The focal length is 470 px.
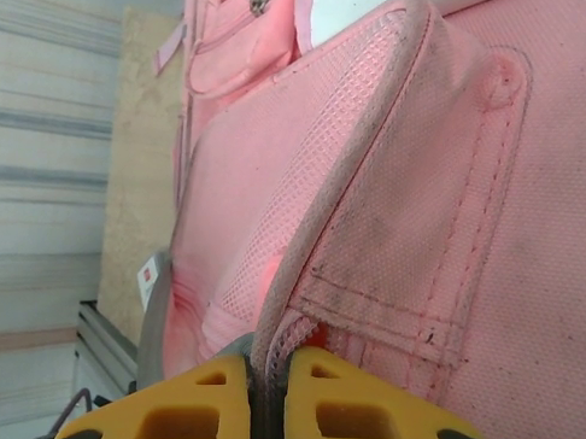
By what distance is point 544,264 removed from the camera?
0.109 m

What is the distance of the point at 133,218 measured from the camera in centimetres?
54.3

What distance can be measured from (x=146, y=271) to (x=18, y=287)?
26.0 centimetres

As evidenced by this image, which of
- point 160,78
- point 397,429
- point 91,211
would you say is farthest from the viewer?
point 91,211

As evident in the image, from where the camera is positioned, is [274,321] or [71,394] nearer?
[274,321]

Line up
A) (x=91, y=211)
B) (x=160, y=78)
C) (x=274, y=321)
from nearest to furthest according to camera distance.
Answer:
(x=274, y=321)
(x=160, y=78)
(x=91, y=211)

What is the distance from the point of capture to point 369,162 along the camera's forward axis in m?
0.094

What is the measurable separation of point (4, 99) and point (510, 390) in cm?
65.0

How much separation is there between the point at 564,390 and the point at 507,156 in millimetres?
53

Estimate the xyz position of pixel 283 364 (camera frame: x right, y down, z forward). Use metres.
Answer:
(-0.002, 0.026, 0.085)

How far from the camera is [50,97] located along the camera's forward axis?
0.604m

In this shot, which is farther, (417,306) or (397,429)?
(417,306)

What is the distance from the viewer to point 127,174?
56.1 cm

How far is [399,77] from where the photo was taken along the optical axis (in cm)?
9.6

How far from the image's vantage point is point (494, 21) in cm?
13.0

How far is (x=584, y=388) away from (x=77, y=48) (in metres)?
0.676

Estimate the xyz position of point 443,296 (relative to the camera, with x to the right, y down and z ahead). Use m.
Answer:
(0.034, 0.017, 0.109)

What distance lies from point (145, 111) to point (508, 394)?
49.7 centimetres

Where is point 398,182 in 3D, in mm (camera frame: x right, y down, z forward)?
(22, -8, 100)

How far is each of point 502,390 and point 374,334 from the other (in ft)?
0.109

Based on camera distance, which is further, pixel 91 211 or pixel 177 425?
pixel 91 211

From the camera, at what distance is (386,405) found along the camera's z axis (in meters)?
0.071

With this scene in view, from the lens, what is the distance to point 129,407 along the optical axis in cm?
6.9
